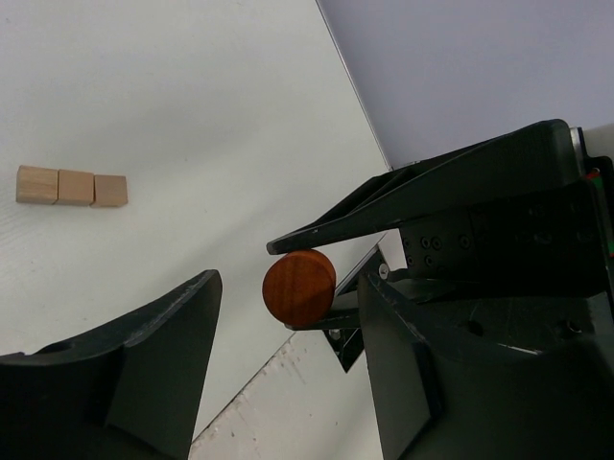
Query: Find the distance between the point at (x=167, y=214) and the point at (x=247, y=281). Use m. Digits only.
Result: 0.139
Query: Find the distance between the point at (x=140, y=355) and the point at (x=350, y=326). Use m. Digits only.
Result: 0.104
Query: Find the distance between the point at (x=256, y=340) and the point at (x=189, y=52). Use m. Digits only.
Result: 0.395
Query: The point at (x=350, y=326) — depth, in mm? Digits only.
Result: 165
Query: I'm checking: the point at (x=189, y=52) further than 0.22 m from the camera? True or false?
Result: true
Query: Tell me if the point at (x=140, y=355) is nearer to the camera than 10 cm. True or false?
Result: true
